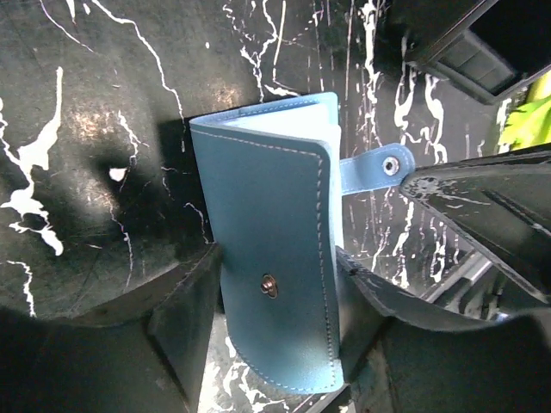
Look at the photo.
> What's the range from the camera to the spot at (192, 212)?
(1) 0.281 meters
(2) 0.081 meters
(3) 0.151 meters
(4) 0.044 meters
3
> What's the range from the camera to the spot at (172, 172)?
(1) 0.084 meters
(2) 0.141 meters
2
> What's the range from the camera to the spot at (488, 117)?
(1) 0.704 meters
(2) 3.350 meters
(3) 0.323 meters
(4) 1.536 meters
3
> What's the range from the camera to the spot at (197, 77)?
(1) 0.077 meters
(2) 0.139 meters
2
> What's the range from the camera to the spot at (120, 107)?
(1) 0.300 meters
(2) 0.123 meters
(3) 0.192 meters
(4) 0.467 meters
2
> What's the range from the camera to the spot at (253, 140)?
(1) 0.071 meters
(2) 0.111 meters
2
